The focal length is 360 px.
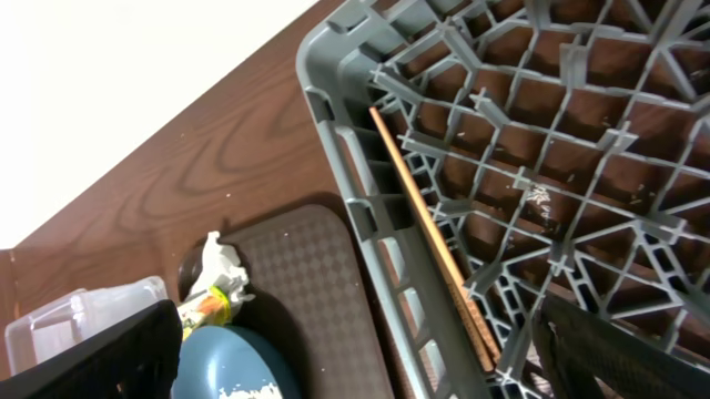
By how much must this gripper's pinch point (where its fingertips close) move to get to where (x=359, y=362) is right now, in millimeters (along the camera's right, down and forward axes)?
(9, 135, 274)

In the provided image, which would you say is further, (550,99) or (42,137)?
(42,137)

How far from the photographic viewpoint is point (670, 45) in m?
0.229

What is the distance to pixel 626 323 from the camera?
246mm

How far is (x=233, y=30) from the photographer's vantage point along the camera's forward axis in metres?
0.404

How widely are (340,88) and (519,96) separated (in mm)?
147

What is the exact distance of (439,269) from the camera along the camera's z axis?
0.988 ft

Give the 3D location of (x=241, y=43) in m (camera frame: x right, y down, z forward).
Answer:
(-0.132, -0.184, 0.428)

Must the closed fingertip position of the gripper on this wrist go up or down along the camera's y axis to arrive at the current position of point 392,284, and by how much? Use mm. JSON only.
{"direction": "down", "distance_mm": 26}

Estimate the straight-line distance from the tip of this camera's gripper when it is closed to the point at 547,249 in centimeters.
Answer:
22.4

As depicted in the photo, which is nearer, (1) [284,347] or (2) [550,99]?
(2) [550,99]

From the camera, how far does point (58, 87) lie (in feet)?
1.323

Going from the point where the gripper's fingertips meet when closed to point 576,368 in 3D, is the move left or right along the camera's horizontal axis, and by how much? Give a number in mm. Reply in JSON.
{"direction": "right", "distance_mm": 52}

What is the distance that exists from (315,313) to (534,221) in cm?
24.3

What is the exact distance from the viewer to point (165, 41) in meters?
0.388

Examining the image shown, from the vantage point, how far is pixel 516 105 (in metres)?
0.286

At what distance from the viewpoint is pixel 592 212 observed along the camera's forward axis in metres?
0.257

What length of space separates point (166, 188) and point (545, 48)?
1.722 ft

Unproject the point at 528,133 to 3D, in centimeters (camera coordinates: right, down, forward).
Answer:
(14.0, -5.1, 28.3)

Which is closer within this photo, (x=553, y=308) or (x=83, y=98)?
(x=553, y=308)

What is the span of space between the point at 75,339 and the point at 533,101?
2.790 feet

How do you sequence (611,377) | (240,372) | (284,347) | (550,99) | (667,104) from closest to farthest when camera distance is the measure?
(611,377), (667,104), (550,99), (284,347), (240,372)

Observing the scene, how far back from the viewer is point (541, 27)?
0.884ft

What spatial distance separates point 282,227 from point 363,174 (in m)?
0.173

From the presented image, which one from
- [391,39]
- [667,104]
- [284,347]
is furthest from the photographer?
[284,347]

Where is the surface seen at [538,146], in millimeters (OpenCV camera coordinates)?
(146, -40, 279)

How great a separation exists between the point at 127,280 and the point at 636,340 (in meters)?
0.711
